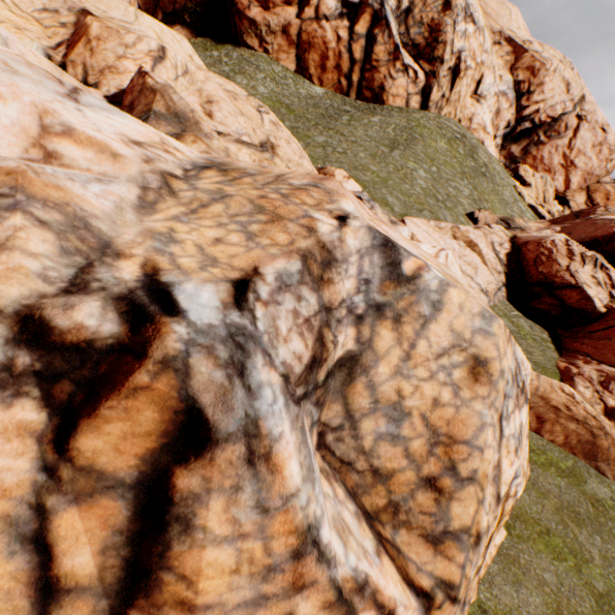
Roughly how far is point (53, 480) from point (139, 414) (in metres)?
0.97

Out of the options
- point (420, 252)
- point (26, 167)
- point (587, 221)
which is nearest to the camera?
point (26, 167)

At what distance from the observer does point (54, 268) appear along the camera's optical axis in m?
3.10

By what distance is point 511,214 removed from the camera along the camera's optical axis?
33573mm

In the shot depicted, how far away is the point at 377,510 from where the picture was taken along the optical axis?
14.4 ft

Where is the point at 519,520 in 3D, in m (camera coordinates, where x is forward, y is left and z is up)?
(9.37, -6.03, -6.08)

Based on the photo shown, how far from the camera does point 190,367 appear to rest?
9.48ft

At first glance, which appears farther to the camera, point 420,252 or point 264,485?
point 420,252

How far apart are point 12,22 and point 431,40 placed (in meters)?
38.7

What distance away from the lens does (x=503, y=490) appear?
5041 millimetres

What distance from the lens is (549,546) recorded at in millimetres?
8986

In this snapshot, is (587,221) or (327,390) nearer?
(327,390)

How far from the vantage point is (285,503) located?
304 centimetres

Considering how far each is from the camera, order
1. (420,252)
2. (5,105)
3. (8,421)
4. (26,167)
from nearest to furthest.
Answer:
(8,421) → (26,167) → (5,105) → (420,252)

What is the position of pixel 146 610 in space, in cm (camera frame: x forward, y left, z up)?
(287, 143, -267)

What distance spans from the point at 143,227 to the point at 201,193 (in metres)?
1.02

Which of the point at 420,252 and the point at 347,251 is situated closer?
the point at 347,251

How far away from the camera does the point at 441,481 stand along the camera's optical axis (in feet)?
14.8

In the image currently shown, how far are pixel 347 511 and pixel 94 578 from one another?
272 centimetres

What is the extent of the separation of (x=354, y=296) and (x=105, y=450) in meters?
3.32

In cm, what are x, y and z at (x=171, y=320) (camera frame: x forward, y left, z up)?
(309, 128, -13)

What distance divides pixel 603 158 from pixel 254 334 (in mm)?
78718

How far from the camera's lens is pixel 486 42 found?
4166 centimetres
